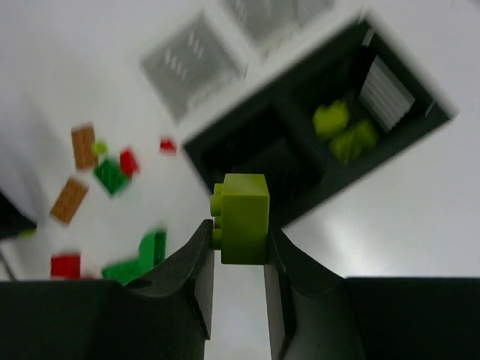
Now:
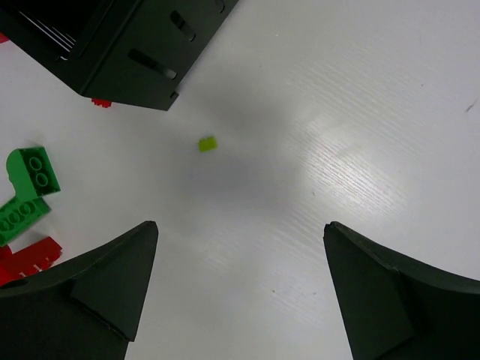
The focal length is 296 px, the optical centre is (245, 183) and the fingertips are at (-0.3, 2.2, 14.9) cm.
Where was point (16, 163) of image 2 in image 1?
[149, 240]
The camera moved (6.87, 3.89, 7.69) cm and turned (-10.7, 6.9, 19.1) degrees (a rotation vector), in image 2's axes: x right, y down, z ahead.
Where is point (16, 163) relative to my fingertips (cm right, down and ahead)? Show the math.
Match in image 1: (149, 240)
Lens distortion: small
Corrected for the turn = (149, 240) rotated by (10.7, -6.9, -19.1) degrees = (127, 221)
Shift in x = 127 - 16 = 111 px
Pixels from centre = 127 - 245 = -118 px
Depth = (focal length * move right - pixels from centre * move ahead) / shift = (296 * 6.87 - (-118) * 7.69) / 111 = (2033.52 - (-907.42)) / 111 = 2940.94 / 111 = 26.5 cm
Right of the camera ≈ -20.8 cm
Down from the camera ≈ -1.9 cm
Offset = (right, down, depth) - fingertips = (-20.8, -1.9, 26.5) - (-0.3, 2.2, 14.9) = (-20.5, -4.1, 11.6) cm
Between the fingers? no
